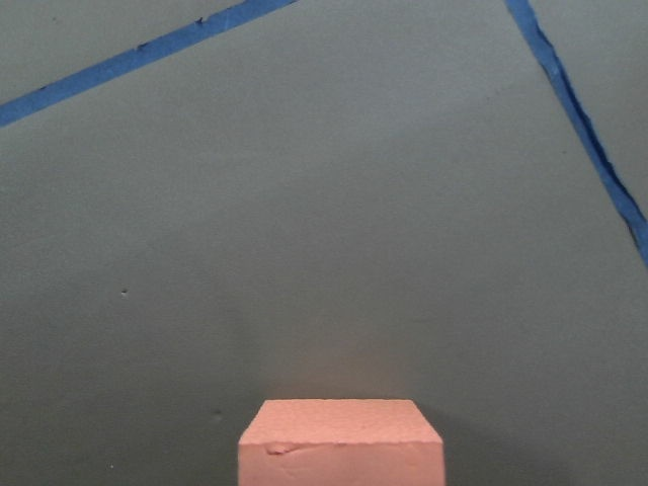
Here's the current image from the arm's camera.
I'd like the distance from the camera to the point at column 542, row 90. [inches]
8.3 inches
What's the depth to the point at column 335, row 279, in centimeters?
20.2 centimeters
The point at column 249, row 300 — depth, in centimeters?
20.1 centimeters
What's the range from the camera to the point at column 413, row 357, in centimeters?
19.8 centimeters
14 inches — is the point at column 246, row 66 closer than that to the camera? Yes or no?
Yes
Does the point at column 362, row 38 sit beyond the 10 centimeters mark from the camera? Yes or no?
Yes
